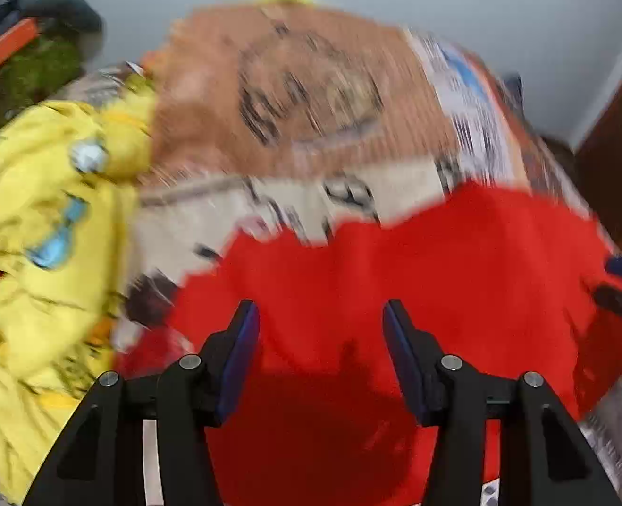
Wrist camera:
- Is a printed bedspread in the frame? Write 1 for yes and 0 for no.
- 1
